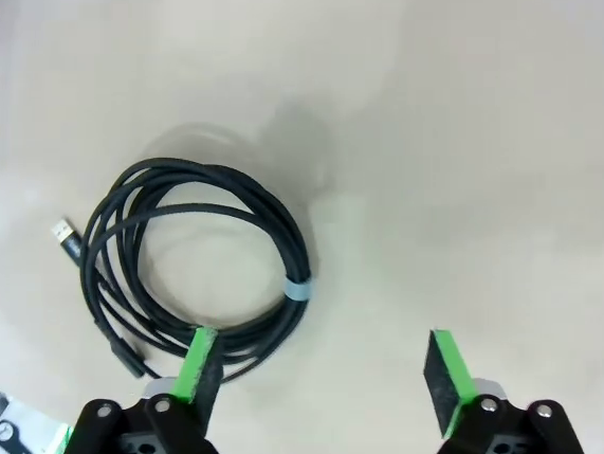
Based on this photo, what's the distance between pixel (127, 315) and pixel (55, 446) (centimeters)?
about 50.0cm
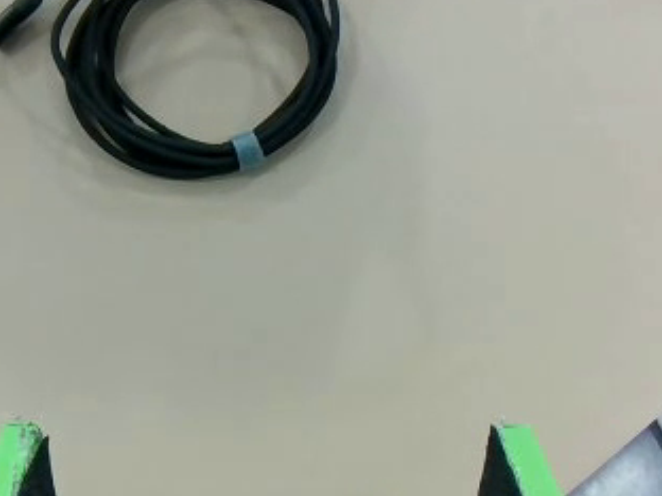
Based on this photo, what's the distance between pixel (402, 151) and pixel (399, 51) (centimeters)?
about 5.7cm
